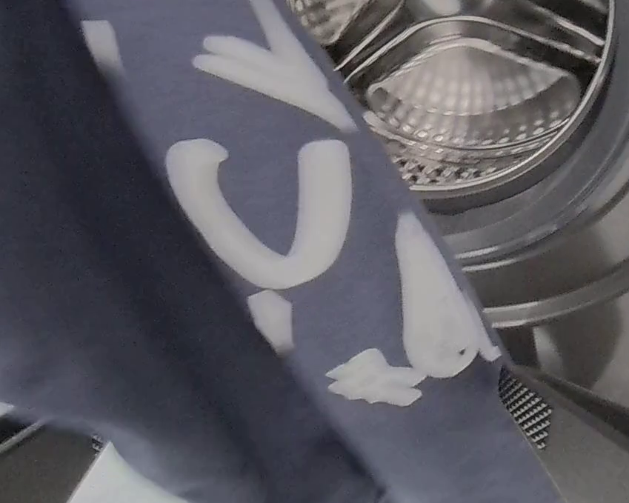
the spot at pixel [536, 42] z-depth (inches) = 14.6
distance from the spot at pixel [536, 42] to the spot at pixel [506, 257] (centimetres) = 30.3
